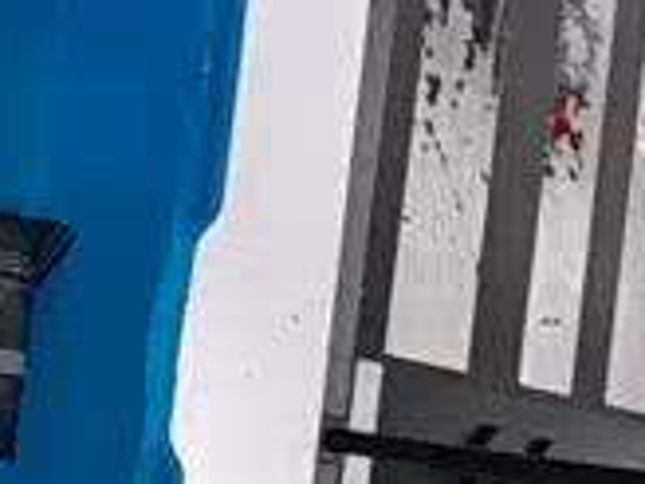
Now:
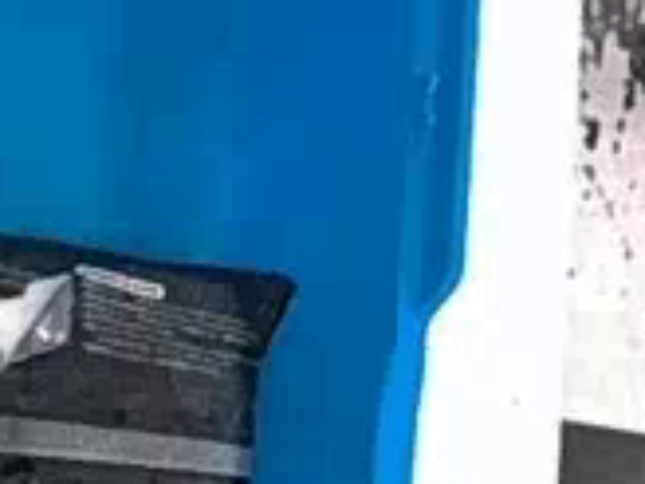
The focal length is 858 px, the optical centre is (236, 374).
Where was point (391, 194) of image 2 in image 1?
[171, 153]
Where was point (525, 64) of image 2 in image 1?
[315, 45]
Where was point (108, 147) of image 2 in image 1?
out of view
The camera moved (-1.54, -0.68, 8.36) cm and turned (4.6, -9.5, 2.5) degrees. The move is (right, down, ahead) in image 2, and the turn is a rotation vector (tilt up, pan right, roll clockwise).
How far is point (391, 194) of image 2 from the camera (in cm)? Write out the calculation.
Same point in image 1: (171, 153)
Lens distortion: small
With the camera's turn undone = (171, 153) rotated by (-4.6, 9.5, -2.5) degrees = (306, 225)
Shift in x = 306 - 391 = -85 px
Pixels from centre = 306 - 236 = 70 px
Depth = (focal length * move right - pixels from centre * move ahead) / shift = (858 * (-1.54) - 70 * 8.36) / (-85) = (-1321.32 - 585.2) / (-85) = -1906.52 / (-85) = 22.4 cm
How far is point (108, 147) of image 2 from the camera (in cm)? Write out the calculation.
Same point in image 1: out of view, so can't triangulate
Estimated depth ~ 23.7 cm
